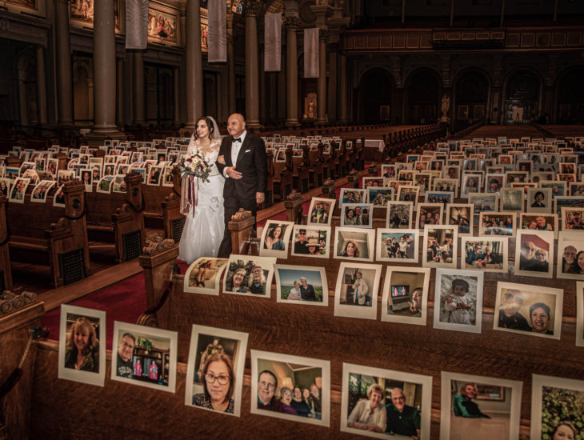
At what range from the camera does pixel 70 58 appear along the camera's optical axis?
21203 mm

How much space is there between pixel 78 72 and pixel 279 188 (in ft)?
52.2

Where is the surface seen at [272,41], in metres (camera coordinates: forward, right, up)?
(22.06, -0.79, 7.24)

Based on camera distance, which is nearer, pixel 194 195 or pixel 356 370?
pixel 356 370

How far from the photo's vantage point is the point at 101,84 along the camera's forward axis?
1439cm

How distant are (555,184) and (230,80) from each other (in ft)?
93.3

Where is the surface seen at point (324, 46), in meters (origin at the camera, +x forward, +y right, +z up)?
(30.38, 1.81, 9.66)

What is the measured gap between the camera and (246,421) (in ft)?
7.61

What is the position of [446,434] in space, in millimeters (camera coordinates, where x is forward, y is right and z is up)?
(1953, 552, -768)

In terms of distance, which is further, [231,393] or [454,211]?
[454,211]

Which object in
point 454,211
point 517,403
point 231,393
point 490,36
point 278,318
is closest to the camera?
point 517,403

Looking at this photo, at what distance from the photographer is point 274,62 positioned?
2198 centimetres

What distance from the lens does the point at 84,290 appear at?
594 cm

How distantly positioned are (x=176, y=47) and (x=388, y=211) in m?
26.4

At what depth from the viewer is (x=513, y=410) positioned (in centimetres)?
189

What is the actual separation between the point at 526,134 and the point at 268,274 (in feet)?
63.0

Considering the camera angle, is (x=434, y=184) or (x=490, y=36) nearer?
(x=434, y=184)

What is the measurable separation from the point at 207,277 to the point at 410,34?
32.0 metres

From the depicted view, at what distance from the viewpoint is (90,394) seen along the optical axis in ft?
8.55

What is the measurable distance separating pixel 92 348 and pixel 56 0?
71.0 ft

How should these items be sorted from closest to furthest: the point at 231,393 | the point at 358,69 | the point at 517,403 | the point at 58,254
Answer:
the point at 517,403, the point at 231,393, the point at 58,254, the point at 358,69

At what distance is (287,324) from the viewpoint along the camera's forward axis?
3.35m

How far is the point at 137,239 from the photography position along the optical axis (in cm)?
743
